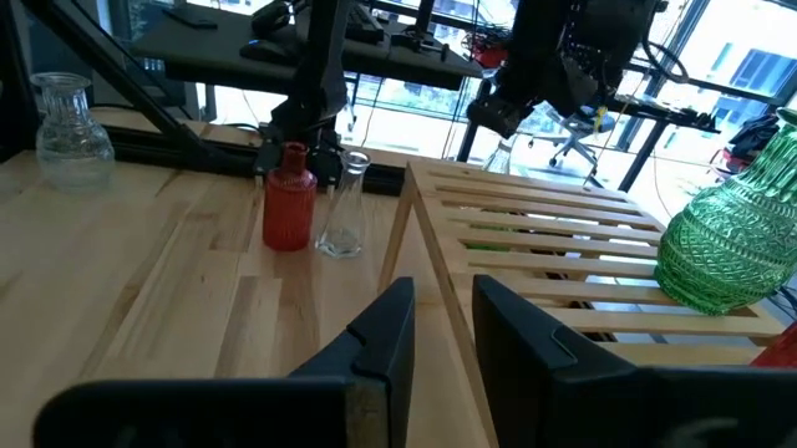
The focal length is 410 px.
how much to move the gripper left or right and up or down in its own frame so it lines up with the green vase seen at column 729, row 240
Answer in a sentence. Move the gripper 19.2 cm to the right and 4.2 cm down.
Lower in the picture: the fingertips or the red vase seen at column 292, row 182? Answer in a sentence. In the picture, the fingertips appear lower than the red vase seen at column 292, row 182.
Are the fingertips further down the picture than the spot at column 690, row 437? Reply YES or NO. NO.
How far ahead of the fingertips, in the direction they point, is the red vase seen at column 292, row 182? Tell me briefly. 35.4 cm or so.
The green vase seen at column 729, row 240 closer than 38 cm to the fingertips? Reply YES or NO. YES
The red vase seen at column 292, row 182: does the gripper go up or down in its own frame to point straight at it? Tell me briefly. You'd move down.
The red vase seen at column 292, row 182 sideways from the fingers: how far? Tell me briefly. About 14.2 cm to the left.
